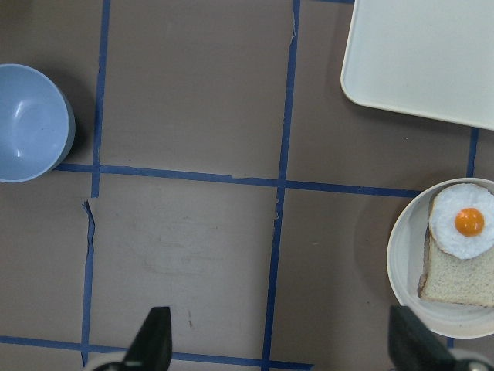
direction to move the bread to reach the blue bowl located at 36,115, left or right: left
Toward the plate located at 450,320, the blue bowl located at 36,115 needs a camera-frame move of 52.7 centimetres right, 26.1 centimetres down and 0.0 centimetres forward.
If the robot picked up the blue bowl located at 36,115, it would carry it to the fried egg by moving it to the right in the frame.
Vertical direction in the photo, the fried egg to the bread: down.
